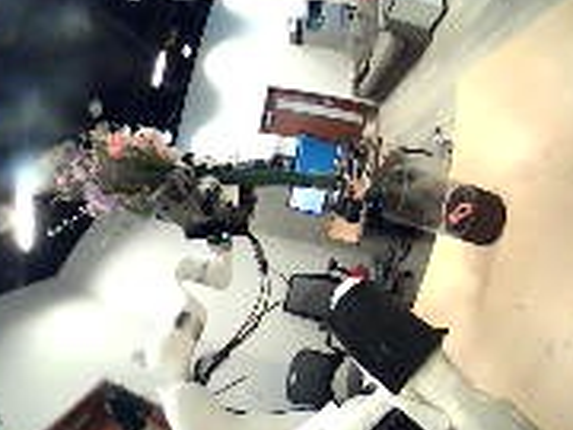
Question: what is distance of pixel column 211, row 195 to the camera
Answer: about 39 centimeters

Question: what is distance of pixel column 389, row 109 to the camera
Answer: about 336 centimeters

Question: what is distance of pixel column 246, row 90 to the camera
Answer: about 394 centimeters

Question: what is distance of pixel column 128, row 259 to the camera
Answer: about 219 centimeters

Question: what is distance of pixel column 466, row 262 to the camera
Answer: about 51 centimeters

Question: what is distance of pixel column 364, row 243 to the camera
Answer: about 286 centimeters

